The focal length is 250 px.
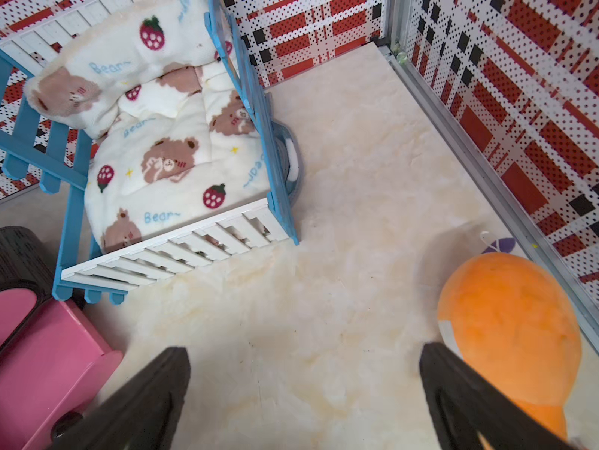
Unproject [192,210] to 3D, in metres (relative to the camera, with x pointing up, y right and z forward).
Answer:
(0.017, -0.139, 0.330)

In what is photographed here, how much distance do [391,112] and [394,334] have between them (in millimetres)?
323

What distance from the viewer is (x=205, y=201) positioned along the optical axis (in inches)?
12.98

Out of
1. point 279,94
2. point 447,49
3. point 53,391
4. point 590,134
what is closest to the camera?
point 590,134

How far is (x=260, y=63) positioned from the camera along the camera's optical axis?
49.6 cm

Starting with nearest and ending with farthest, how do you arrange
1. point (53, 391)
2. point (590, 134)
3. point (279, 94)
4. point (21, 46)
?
point (590, 134)
point (21, 46)
point (53, 391)
point (279, 94)

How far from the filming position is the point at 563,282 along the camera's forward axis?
1.101 ft

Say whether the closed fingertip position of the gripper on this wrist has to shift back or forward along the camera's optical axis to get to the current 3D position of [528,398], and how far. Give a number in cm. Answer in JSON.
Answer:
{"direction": "forward", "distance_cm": 10.5}

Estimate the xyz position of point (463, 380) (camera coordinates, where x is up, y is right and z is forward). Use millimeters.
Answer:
(-43, 48, 74)

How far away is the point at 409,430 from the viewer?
0.269 metres

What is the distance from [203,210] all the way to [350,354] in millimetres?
250

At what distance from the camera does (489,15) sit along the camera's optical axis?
0.319m

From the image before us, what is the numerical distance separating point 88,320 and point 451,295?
1.582 feet

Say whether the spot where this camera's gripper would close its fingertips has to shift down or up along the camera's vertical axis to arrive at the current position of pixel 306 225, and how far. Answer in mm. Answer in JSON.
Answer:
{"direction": "up", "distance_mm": 49}

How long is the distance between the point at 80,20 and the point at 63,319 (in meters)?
0.389

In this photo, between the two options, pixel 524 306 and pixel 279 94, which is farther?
pixel 279 94

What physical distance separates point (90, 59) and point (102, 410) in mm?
405

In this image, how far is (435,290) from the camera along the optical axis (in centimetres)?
31.1

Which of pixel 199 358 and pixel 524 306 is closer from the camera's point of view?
pixel 524 306

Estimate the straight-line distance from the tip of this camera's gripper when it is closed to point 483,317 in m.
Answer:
0.202

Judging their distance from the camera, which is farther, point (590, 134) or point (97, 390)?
point (97, 390)

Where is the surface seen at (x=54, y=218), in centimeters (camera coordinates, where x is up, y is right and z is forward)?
(1.3, -48.2, 49.7)

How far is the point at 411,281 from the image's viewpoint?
12.65 inches

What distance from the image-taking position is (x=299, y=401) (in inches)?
11.82

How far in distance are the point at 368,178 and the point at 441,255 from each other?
14.2 cm

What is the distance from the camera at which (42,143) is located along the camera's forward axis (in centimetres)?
52.9

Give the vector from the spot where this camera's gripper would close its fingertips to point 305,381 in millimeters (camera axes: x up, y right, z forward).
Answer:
(-127, 7, 210)
